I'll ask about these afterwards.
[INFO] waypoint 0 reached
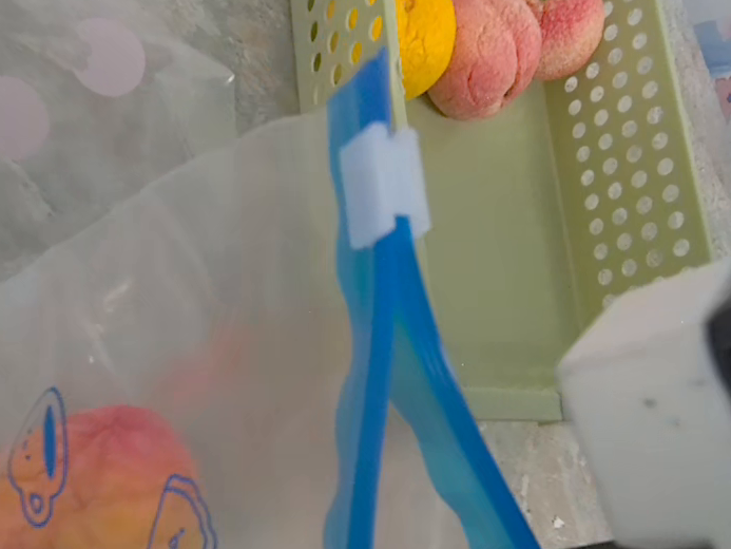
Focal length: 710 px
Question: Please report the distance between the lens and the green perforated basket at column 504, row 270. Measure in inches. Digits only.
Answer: 15.6

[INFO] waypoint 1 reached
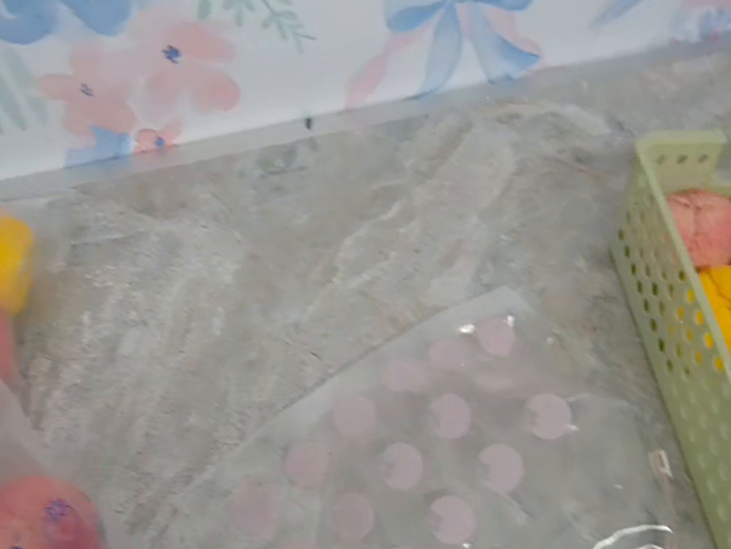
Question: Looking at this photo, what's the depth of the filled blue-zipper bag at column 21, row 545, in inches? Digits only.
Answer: 10.1

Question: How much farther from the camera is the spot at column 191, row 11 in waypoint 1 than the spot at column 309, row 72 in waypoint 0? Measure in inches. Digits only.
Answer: 7.5

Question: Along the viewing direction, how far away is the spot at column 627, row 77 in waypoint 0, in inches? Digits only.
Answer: 16.6

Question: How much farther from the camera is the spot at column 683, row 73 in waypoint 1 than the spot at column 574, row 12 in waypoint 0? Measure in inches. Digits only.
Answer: 10.2

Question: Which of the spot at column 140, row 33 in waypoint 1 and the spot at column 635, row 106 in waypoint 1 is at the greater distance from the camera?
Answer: spot at column 635, row 106 in waypoint 1

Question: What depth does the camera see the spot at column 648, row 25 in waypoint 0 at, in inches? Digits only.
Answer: 16.5

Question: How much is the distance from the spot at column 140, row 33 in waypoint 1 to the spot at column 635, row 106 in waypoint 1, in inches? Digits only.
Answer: 16.2

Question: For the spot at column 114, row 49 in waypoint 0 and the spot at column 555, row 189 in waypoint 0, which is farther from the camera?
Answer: spot at column 555, row 189 in waypoint 0

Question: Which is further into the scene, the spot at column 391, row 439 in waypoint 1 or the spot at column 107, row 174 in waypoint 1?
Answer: spot at column 107, row 174 in waypoint 1

